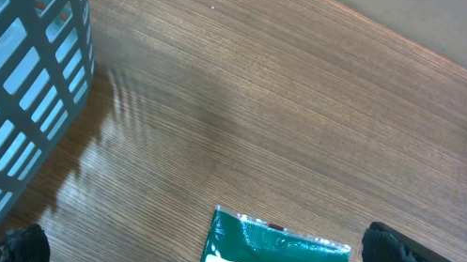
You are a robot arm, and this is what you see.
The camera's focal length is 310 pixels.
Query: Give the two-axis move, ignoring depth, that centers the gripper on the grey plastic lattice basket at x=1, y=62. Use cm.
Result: You'd go 9.8 centimeters to the left and 3.9 centimeters up.
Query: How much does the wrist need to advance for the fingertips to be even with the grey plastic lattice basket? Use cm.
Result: Something like 7.3 centimeters.
